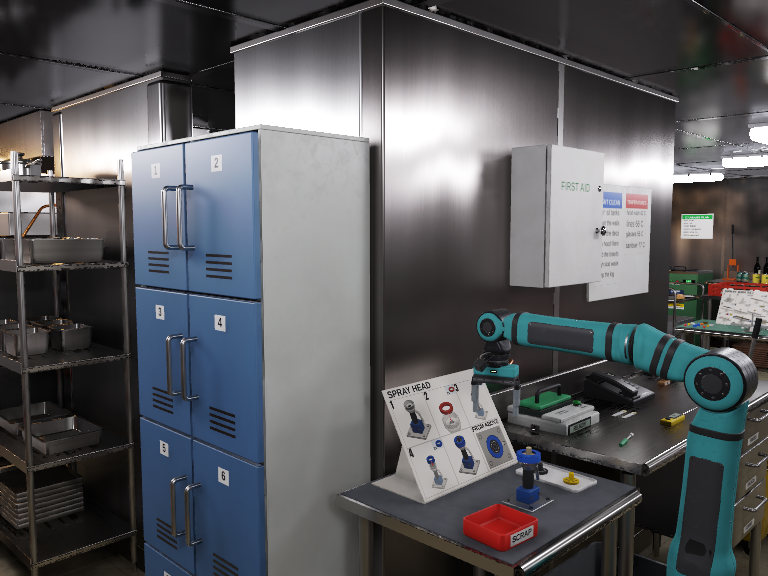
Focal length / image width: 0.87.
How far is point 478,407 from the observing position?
6.527 feet

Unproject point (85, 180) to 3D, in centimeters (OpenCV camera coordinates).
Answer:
(-122.4, -44.1, 277.0)

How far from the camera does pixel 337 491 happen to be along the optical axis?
184.5cm

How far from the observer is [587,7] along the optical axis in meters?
1.894

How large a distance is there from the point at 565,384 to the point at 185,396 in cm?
143.5

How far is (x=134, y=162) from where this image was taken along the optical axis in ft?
6.594

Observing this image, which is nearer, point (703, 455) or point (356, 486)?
point (703, 455)

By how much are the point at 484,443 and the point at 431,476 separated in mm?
252

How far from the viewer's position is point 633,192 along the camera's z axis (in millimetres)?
2908

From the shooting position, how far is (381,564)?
76.41 inches

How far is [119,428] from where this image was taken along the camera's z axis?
10.278 ft

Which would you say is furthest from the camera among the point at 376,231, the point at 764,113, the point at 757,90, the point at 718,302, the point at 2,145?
the point at 718,302

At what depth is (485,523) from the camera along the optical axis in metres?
1.573

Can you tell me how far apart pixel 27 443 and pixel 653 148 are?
2.936m

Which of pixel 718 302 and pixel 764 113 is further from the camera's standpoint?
pixel 718 302

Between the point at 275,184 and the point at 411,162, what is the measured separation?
45.2 centimetres

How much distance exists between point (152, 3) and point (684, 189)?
8398 mm

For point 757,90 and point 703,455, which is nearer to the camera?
point 703,455

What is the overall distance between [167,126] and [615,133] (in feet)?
5.949

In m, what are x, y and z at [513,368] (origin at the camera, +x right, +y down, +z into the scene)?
(0.332, 0.206, 1.730)

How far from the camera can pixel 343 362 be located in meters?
1.831

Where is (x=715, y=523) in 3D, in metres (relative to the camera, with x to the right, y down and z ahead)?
(0.682, 0.485, 1.390)

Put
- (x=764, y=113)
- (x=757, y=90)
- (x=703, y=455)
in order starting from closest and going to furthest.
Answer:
(x=703, y=455) → (x=757, y=90) → (x=764, y=113)
